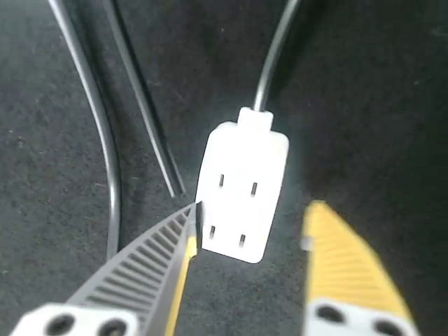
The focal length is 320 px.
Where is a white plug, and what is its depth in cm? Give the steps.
Location: (241, 173)
Edge pixels: (221, 253), (257, 112)
Size in pixels = sqrt((257 - 221)**2 + (253 - 112)**2) = 146 px
Actual size ~ 5.2 cm
Distance from the camera = focal length * actual size / size in pixels = 320 * 5.2 / 146 = 11.4 cm
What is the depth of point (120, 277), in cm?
8.3
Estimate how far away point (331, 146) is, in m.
0.128
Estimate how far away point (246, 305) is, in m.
0.159
